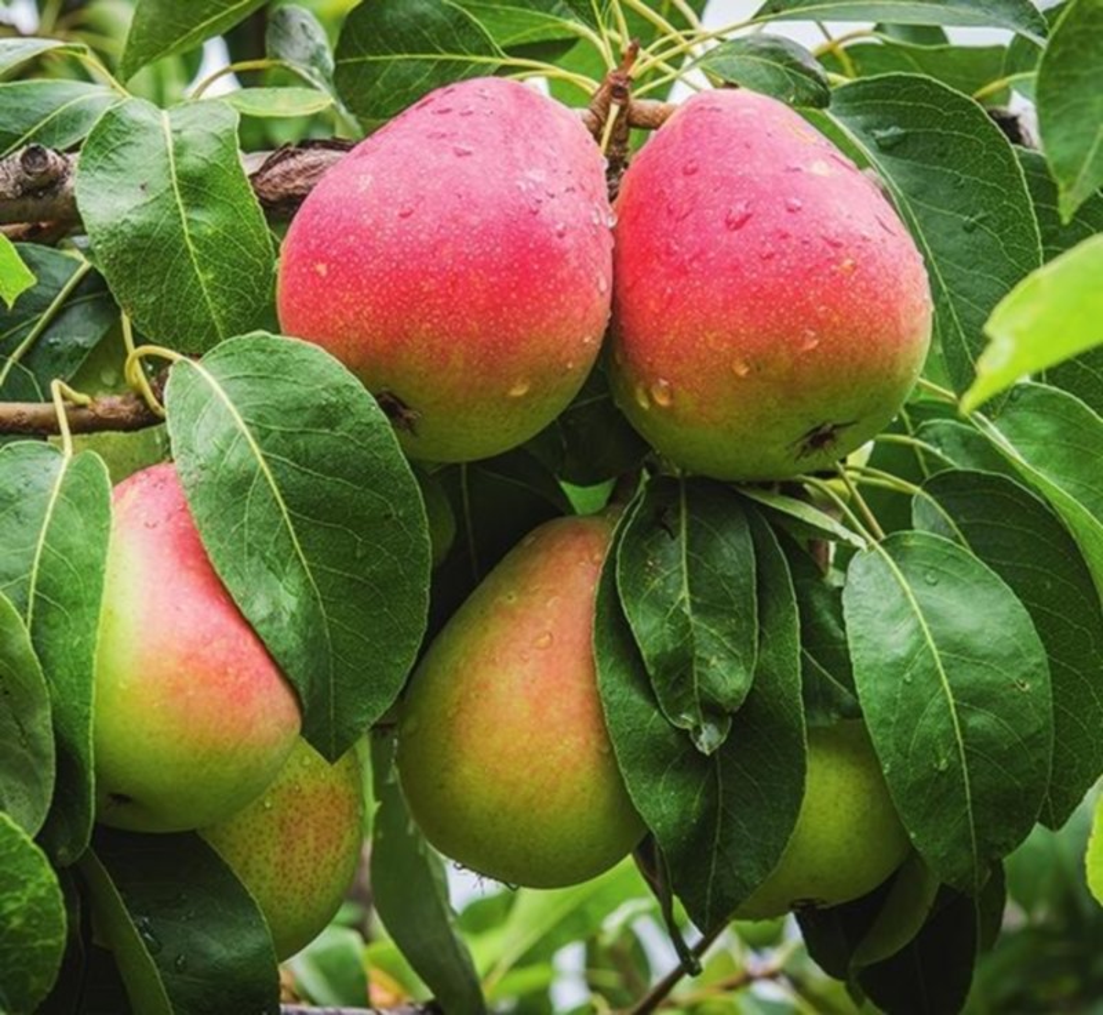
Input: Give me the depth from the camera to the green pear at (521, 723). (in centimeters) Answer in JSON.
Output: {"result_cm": 74.4}
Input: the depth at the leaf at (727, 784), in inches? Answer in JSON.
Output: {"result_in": 29.2}
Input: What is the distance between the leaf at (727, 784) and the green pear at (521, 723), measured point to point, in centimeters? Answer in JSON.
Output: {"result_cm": 4.9}
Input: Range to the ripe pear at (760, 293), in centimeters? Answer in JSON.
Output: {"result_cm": 71.9}
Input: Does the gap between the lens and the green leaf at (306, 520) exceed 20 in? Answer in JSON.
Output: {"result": true}
